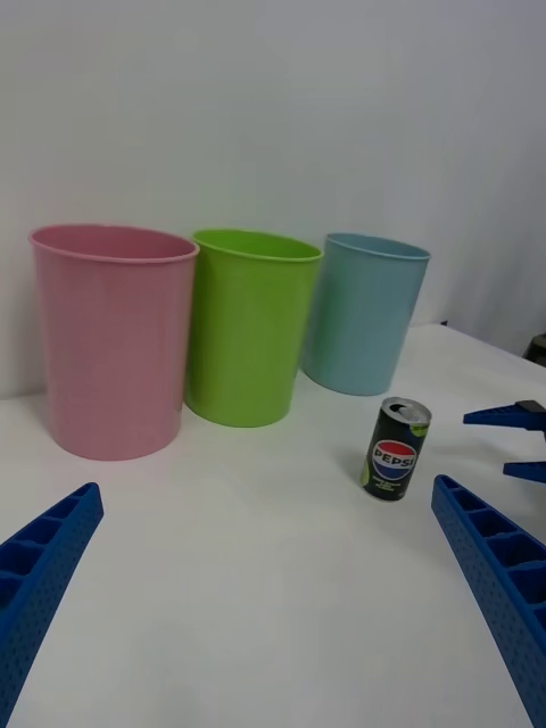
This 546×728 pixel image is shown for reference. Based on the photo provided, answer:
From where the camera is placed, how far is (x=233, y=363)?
520 millimetres

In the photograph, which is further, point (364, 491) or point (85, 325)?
point (364, 491)

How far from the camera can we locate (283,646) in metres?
0.31

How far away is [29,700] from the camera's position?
26.2 cm

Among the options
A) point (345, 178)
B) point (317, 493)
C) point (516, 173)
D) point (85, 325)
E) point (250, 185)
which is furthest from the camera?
point (516, 173)

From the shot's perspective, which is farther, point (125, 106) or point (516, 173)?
point (516, 173)

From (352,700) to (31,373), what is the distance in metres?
0.48

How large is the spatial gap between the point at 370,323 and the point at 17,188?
450 millimetres

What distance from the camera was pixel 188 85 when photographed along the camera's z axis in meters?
0.50

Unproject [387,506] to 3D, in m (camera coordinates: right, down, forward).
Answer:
(0.118, 0.143, 0.453)

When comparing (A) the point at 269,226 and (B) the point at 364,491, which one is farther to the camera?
(A) the point at 269,226

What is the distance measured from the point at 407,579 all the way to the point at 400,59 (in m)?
0.70

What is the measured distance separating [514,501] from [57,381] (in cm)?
49.0

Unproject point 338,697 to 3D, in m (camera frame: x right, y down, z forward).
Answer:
(0.043, 0.211, 0.282)

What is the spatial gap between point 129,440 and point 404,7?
0.69 m

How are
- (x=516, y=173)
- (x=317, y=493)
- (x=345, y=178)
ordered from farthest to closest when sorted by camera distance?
(x=516, y=173), (x=345, y=178), (x=317, y=493)

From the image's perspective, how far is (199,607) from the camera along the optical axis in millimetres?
327

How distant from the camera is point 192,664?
0.29 metres

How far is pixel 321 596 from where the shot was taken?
0.35 m

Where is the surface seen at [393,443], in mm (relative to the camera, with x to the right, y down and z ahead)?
(118, 74, 432)

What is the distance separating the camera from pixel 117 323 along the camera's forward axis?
1.310 feet

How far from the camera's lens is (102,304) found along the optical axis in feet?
1.28

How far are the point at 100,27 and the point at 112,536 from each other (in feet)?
1.57
